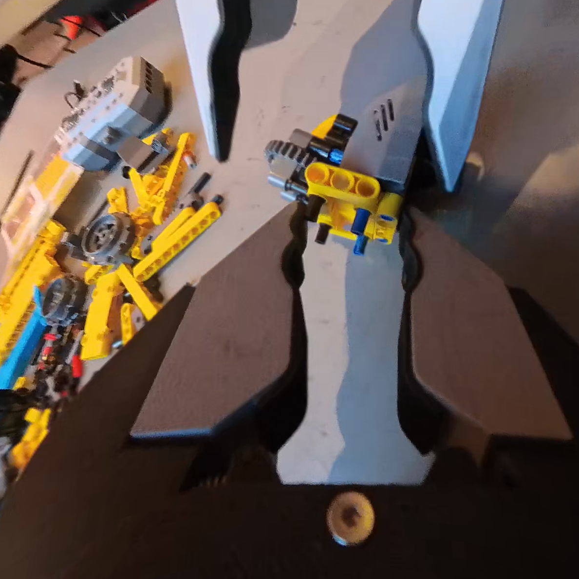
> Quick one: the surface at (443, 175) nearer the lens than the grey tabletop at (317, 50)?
yes
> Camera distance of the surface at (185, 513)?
0.057 meters
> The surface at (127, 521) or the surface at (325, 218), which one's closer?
the surface at (127, 521)
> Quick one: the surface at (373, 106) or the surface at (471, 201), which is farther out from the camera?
the surface at (471, 201)
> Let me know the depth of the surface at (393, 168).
0.112 meters
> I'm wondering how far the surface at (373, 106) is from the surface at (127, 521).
0.119 meters
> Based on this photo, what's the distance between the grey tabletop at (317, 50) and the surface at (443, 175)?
0.166 meters
